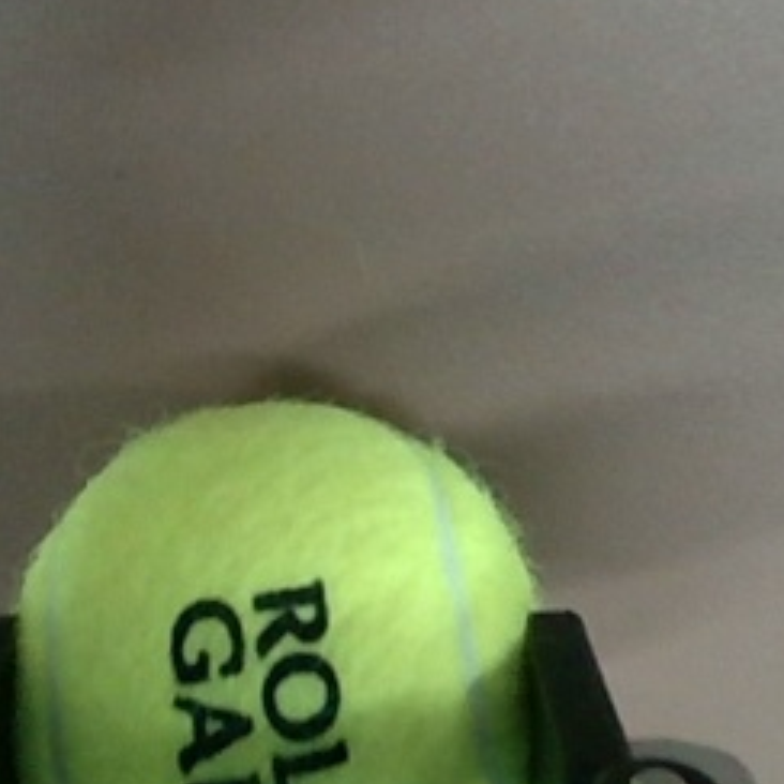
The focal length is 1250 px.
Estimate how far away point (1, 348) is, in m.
0.174
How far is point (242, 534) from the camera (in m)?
0.135
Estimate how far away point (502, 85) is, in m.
0.163
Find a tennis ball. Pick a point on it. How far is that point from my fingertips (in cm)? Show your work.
Where the fingertips would meet: at (276, 672), depth ≈ 16.4 cm
Tennis ball: at (274, 737), depth ≈ 12.7 cm
Ahead = object depth − fingertip depth = 12.7 − 16.4 = -3.7 cm
Right of the fingertips ≈ 0.2 cm
Down from the fingertips ≈ -0.7 cm
Total distance = √(ahead² + right² + down²) = √((-3.7)² + 0.2² + (-0.7)²) = 3.8 cm
